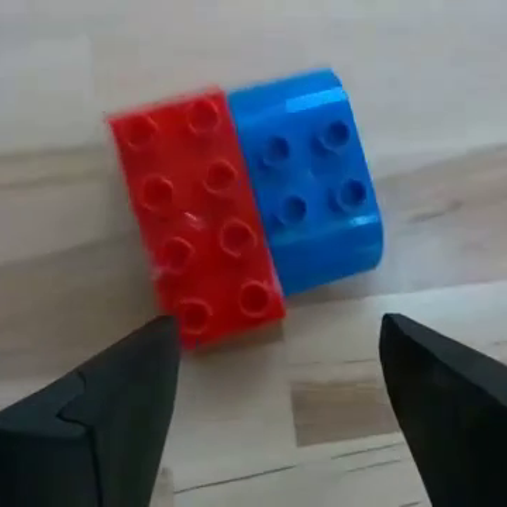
To aim straight at the blue block at [304, 178], how far up or down in the tool frame should the gripper travel? Round it.
3 centimeters up
How far in the gripper's pointing direction does the blue block at [304, 178] lie beyond the fingertips? Round it.
2 centimeters
